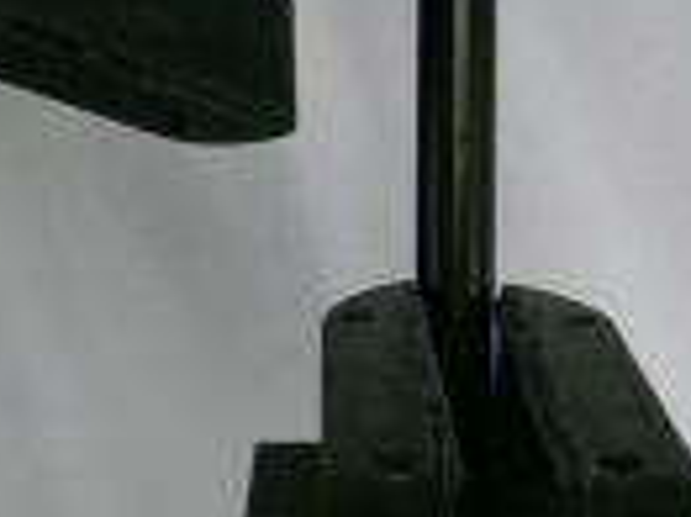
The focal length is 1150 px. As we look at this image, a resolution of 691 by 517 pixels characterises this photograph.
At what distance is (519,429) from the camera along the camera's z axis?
0.275ft

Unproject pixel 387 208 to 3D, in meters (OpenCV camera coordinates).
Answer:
(0.007, -0.008, 0.194)

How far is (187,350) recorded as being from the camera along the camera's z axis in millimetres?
197

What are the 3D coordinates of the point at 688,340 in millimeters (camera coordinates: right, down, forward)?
(54, 13, 181)

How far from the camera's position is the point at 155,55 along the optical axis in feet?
0.38

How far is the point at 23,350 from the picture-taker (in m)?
0.20

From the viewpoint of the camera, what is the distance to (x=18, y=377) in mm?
203

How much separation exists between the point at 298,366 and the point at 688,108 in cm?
7.7

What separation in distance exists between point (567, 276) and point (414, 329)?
10.2 centimetres

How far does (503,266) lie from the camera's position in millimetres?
188

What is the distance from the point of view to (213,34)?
0.12 m

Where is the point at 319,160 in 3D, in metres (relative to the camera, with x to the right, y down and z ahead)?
(-0.004, -0.016, 0.198)

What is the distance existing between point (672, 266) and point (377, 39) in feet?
0.21

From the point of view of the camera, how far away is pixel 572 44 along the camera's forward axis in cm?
19.2

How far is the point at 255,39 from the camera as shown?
12.6 centimetres

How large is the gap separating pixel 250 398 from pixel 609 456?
0.13m
